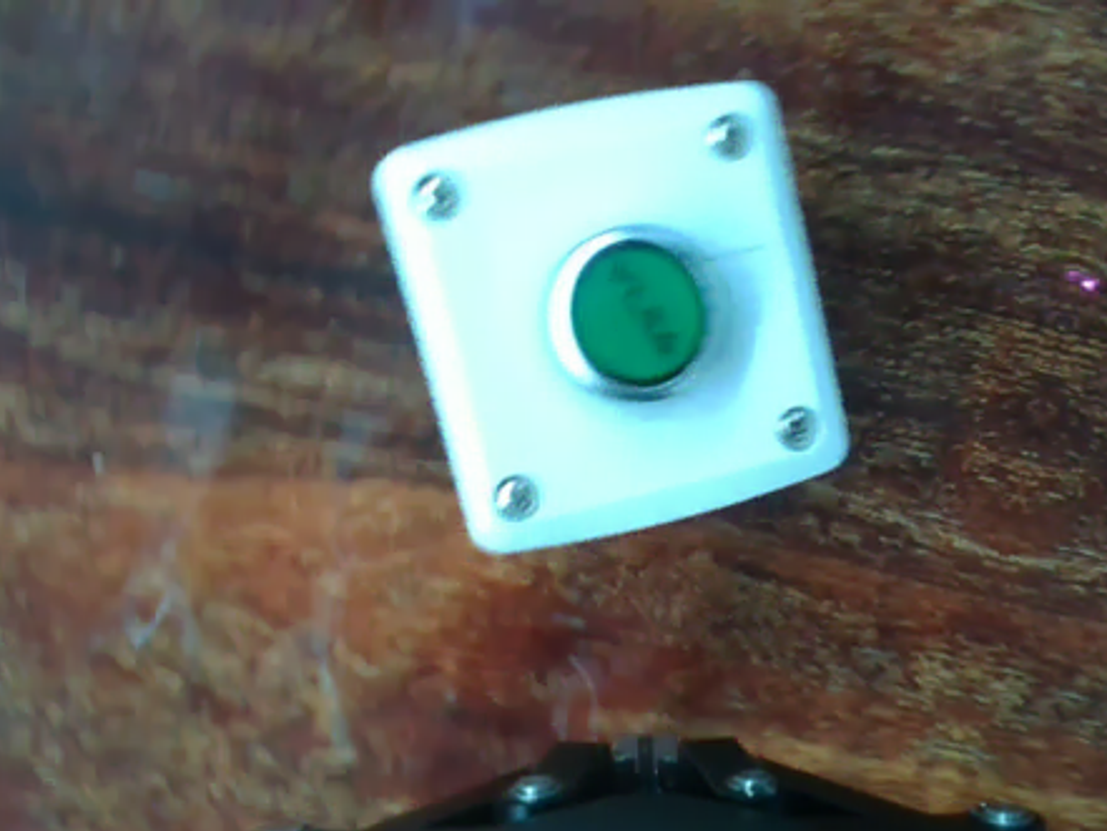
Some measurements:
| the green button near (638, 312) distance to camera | 184 millimeters. |
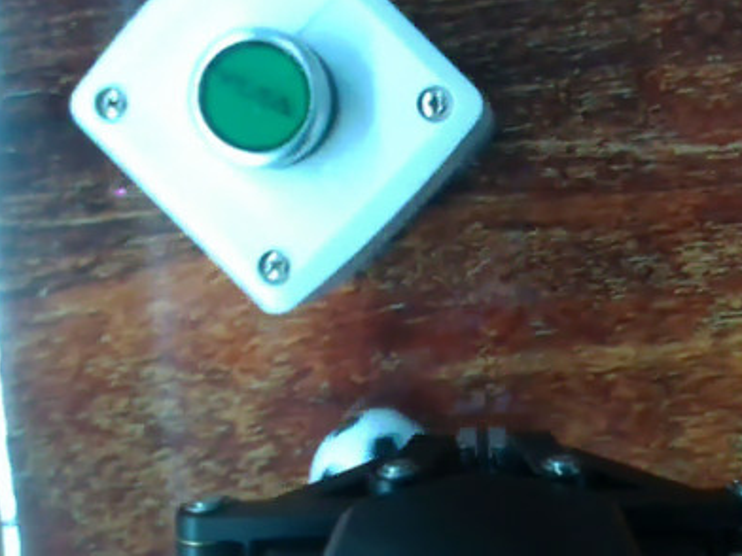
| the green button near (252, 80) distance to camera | 181 millimeters. |
